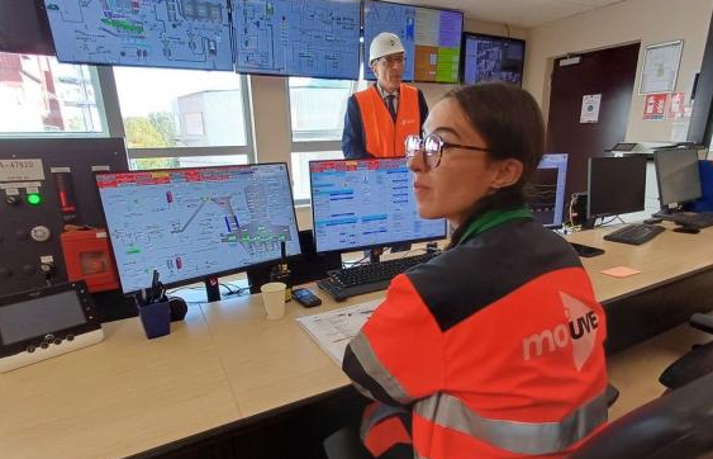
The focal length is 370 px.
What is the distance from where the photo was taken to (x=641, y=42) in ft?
12.1

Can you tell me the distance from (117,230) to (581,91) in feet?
16.7

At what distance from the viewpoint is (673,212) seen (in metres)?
2.51

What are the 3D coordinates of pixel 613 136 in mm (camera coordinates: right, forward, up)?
(3021, 4168, 1094)

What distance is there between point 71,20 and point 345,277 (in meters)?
2.84

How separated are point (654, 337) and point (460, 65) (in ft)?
11.3

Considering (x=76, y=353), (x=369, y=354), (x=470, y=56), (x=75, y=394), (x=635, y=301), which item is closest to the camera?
(x=369, y=354)

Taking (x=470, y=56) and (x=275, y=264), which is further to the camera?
(x=470, y=56)

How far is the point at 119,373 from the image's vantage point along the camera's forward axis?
97 cm

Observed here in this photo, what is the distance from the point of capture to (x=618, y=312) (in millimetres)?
2039

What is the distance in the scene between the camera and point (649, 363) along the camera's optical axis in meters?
2.06

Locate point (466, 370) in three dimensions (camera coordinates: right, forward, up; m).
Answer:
(0.18, 0.61, -0.23)

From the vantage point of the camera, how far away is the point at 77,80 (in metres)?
3.20

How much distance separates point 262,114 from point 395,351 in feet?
11.6

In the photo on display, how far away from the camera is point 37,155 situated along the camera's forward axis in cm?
116

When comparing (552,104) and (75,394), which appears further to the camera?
(552,104)

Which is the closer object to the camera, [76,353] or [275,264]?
[76,353]

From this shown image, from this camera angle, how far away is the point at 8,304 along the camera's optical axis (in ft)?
3.32

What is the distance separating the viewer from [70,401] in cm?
87

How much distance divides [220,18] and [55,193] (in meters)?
2.48

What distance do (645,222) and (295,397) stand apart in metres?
2.53

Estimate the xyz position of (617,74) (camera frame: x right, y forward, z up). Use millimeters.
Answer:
(2990, 4035, 1776)

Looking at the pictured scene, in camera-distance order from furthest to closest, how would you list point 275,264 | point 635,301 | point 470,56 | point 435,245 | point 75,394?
1. point 470,56
2. point 635,301
3. point 435,245
4. point 275,264
5. point 75,394
